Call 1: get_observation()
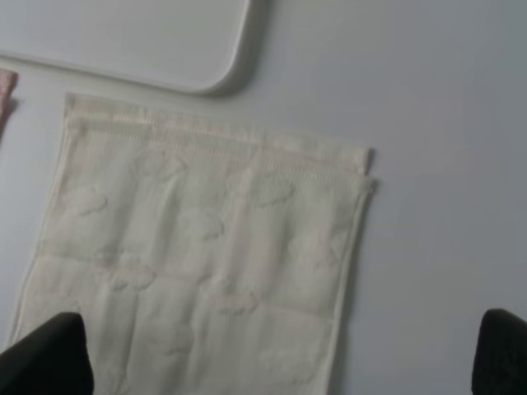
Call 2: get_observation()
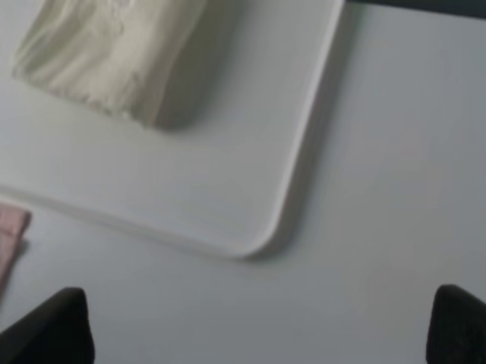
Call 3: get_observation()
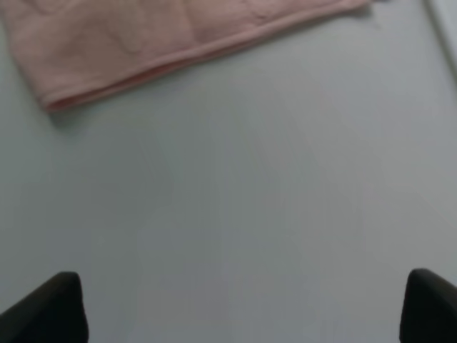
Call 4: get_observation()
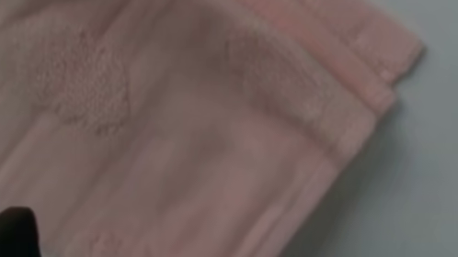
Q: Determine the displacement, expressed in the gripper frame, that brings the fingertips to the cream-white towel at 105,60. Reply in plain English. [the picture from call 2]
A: Using the gripper's own axes, the move from the fingertips to the cream-white towel at 105,60 is 10.0 centimeters to the left, 2.4 centimeters up and 26.8 centimeters forward.
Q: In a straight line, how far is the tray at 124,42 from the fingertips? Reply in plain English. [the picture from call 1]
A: The tray at 124,42 is located 37.0 centimeters from the end effector's fingertips.
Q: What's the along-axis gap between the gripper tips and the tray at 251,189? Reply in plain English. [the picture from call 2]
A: The tray at 251,189 lies ahead of the gripper tips, along the gripper axis, by 22.4 centimeters.
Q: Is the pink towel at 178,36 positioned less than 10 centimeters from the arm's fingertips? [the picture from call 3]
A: no
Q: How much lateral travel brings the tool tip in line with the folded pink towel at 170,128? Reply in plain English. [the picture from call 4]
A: Relative to the jaws, the side-to-side position of the folded pink towel at 170,128 is 2.2 centimeters to the left.
